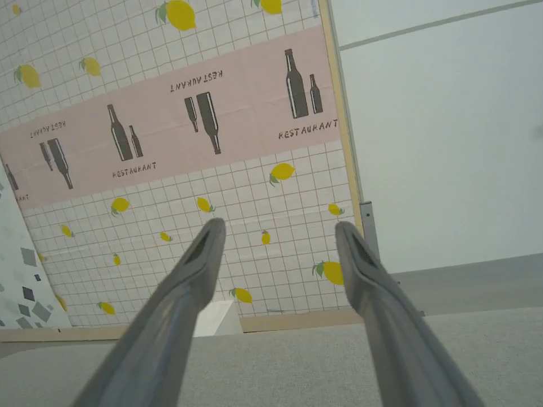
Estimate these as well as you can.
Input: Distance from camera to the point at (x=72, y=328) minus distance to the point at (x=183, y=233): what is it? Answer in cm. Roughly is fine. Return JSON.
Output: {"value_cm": 23}
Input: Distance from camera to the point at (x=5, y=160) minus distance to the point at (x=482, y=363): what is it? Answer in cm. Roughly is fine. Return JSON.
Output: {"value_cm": 72}
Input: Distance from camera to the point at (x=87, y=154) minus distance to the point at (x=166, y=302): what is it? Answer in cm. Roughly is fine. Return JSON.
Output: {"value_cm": 87}
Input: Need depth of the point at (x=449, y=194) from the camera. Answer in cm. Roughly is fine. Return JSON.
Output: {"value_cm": 92}
